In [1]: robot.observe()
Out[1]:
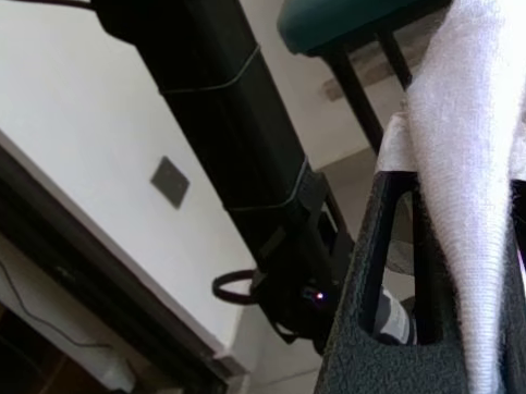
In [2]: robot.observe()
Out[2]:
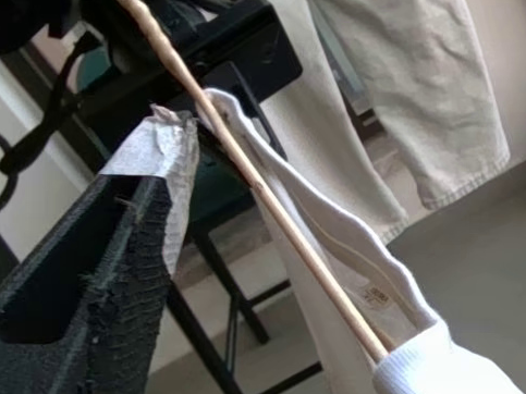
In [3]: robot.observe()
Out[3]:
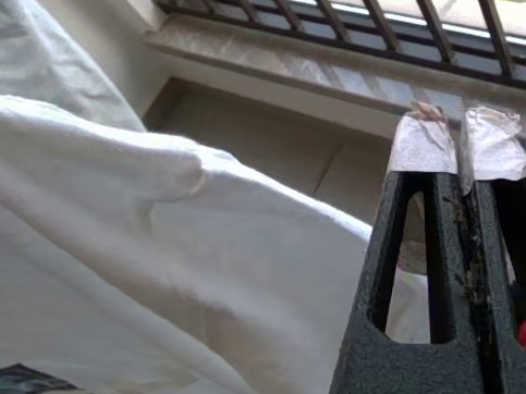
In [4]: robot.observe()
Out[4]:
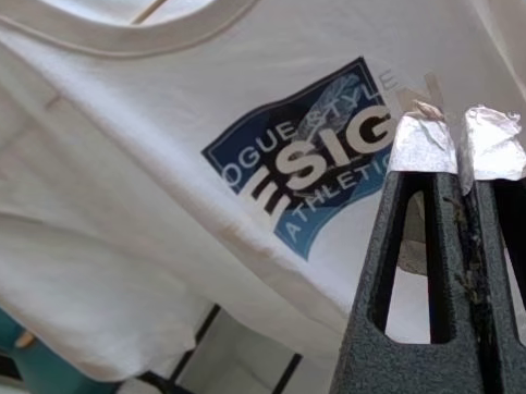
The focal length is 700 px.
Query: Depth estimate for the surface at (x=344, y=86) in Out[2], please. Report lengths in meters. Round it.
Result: About 1.0 m
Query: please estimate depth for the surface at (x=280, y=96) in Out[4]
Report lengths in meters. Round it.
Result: About 0.5 m
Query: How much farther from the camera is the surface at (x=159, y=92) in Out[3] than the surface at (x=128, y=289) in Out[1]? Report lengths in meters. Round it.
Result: 0.5 m
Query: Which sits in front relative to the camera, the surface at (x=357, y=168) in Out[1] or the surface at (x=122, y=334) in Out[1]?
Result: The surface at (x=122, y=334) in Out[1]
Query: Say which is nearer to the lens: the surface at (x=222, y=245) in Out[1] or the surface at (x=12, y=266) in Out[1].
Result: The surface at (x=12, y=266) in Out[1]
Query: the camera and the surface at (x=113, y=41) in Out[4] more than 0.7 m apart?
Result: No
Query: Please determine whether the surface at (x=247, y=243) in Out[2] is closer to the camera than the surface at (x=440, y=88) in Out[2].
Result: No
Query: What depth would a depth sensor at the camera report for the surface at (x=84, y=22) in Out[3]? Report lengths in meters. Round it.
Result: About 1.8 m
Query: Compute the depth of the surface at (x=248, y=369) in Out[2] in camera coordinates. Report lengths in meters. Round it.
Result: About 1.7 m
